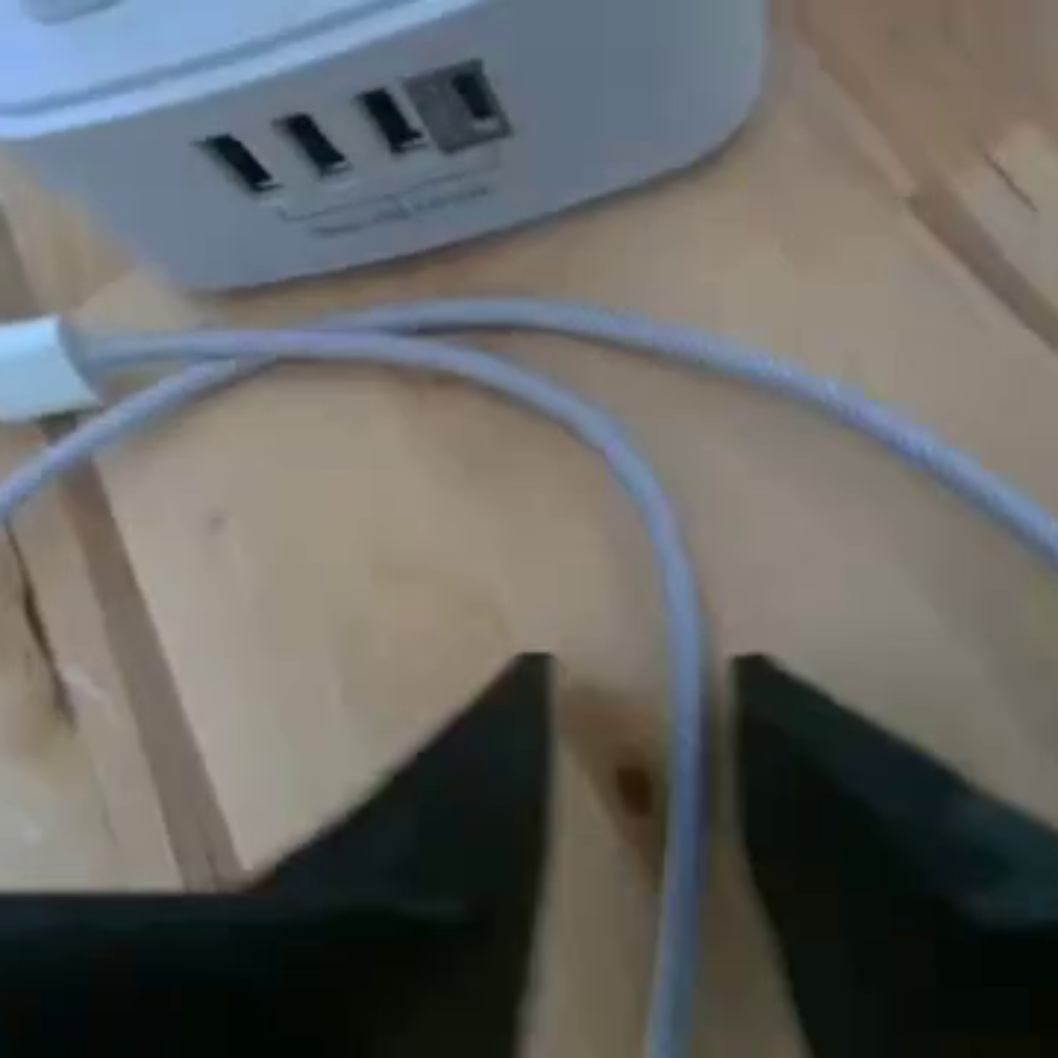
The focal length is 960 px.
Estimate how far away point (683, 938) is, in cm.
10.4
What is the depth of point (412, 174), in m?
0.116
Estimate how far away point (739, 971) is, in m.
0.103
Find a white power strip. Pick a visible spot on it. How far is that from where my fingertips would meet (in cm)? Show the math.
Where the fingertips would meet: at (654, 705), depth ≈ 11.0 cm
White power strip: at (286, 136), depth ≈ 10.7 cm
Ahead = object depth - fingertip depth = 10.7 - 11.0 = -0.3 cm
Right of the fingertips ≈ -4.2 cm
Down from the fingertips ≈ -6.4 cm
Distance = √(ahead² + right² + down²) = √((-0.3)² + (-4.2)² + (-6.4)²) = 7.7 cm
